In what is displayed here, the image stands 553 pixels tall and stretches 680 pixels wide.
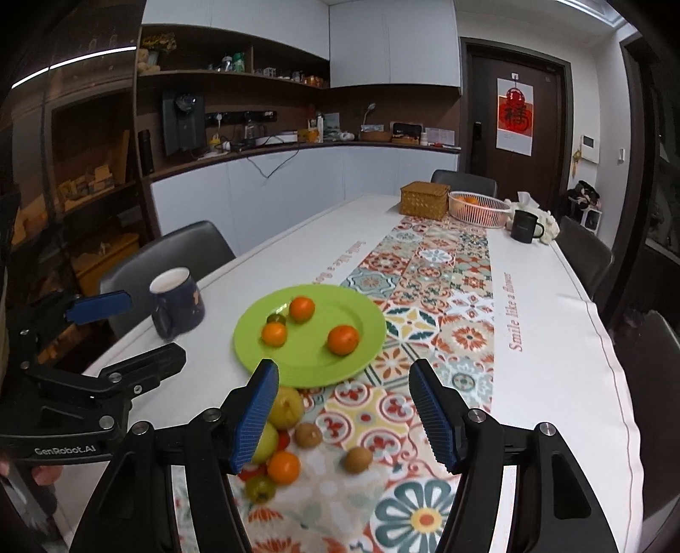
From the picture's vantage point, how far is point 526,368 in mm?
307

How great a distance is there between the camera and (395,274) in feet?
1.765

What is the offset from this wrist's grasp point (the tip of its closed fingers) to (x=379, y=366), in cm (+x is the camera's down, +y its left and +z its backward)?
(6.0, -4.6, -20.6)

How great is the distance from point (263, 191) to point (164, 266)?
917 millimetres

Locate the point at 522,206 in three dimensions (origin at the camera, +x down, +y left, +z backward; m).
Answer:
(-0.330, -0.688, -0.797)

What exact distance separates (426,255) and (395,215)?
0.339m

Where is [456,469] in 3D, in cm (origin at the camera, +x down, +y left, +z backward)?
(5.3, -3.4, -6.0)

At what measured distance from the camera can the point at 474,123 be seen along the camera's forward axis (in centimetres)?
171.0

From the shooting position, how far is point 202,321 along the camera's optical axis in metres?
0.416

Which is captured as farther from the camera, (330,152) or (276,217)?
(330,152)

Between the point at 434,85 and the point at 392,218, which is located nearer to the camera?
the point at 392,218

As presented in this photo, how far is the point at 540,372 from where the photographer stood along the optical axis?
29.6 centimetres

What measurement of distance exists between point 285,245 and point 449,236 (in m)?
0.479

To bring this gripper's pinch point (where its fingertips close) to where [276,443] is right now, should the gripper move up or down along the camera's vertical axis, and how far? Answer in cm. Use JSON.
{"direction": "down", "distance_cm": 10.8}

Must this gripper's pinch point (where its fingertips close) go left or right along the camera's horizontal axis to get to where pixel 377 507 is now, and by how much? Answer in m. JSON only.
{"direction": "right", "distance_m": 0.030}

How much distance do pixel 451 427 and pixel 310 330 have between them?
33.1 centimetres

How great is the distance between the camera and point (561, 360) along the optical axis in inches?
12.08

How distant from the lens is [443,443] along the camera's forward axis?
0.232ft

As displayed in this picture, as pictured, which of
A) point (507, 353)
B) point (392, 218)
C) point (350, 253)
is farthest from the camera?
point (392, 218)

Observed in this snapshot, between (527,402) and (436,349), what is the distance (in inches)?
6.16

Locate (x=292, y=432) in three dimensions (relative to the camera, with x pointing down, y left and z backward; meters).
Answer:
(0.151, 0.055, -0.252)

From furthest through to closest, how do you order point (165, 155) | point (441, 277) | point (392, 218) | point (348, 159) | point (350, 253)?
1. point (348, 159)
2. point (165, 155)
3. point (392, 218)
4. point (350, 253)
5. point (441, 277)

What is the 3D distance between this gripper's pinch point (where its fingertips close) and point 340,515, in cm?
17.2

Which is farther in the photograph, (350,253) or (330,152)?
(330,152)

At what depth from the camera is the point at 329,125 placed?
2105 mm

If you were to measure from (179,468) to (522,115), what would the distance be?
270.4 centimetres

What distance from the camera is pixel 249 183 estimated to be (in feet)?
3.864
